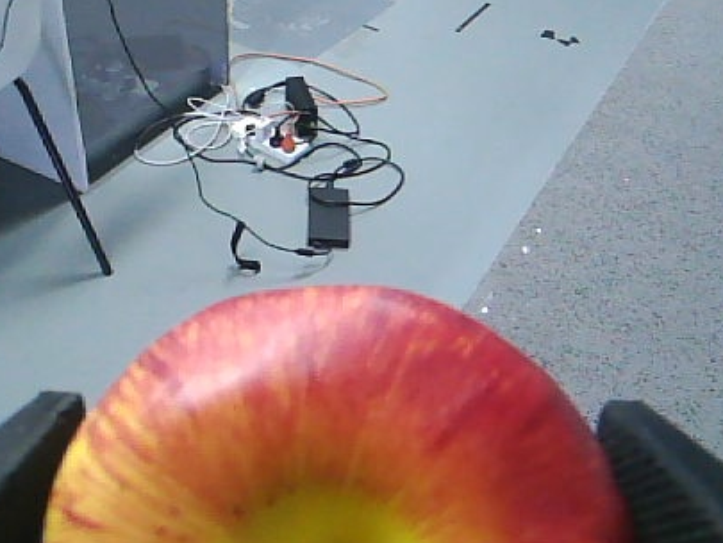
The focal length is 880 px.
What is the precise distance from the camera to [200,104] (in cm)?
246.3

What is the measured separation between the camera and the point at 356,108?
253.4 cm

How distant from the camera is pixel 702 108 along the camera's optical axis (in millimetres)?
961

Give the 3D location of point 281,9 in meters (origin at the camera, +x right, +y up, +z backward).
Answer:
(-0.275, 0.895, -2.979)

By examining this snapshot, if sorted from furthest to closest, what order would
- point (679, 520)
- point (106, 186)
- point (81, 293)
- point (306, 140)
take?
point (306, 140), point (106, 186), point (81, 293), point (679, 520)

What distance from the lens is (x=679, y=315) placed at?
2.319ft

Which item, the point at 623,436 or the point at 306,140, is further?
the point at 306,140

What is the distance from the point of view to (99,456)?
0.099m

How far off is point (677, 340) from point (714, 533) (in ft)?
2.084

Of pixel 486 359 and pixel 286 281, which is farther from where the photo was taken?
pixel 286 281

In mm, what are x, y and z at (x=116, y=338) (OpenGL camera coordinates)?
(-498, -136, -1794)

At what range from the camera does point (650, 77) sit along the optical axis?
100.4 centimetres

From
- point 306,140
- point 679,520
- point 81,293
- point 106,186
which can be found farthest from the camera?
point 306,140

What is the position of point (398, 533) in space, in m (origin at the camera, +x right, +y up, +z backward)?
(0.004, -0.028, -0.096)

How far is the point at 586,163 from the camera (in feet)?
2.827

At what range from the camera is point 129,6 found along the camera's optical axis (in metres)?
2.069

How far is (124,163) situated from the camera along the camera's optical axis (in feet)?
7.375

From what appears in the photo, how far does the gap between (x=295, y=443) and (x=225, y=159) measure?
2238mm

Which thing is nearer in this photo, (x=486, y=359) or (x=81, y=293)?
(x=486, y=359)

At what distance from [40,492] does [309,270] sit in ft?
6.199

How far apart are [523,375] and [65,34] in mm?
1963

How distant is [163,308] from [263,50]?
118.4 centimetres

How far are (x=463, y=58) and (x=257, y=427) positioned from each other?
2.813 m
